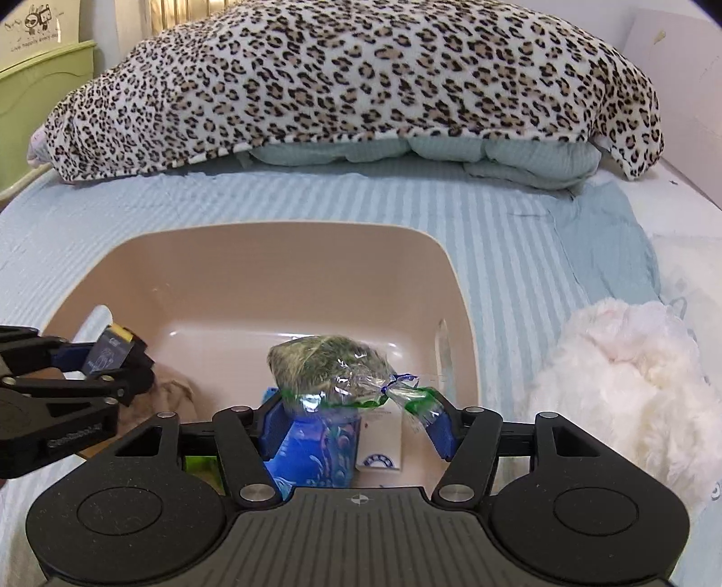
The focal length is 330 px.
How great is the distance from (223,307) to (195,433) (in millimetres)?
237

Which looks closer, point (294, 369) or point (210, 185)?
point (294, 369)

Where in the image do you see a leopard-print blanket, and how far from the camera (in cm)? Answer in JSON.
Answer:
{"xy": [352, 77], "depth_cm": 42.0}

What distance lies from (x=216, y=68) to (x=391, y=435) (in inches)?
23.82

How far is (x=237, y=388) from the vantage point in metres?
0.273

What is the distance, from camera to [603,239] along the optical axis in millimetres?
410

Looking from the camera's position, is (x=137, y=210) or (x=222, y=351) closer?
(x=222, y=351)

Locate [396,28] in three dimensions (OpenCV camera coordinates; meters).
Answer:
(0.059, -0.439, 0.371)

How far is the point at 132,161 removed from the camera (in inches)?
21.57

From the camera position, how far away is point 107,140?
51.6 cm

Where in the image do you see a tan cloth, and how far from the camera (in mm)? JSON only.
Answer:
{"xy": [174, 393], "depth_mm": 235}

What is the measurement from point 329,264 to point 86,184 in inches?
31.36

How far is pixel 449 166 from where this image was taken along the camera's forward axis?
580mm

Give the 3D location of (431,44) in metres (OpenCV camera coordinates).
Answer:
(0.110, -0.410, 0.375)

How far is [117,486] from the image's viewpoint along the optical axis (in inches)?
1.93

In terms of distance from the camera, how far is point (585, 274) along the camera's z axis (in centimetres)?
37.7

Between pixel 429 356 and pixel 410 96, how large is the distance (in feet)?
1.365

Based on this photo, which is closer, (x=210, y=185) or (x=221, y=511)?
(x=221, y=511)

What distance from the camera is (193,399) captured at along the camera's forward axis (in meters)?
0.257
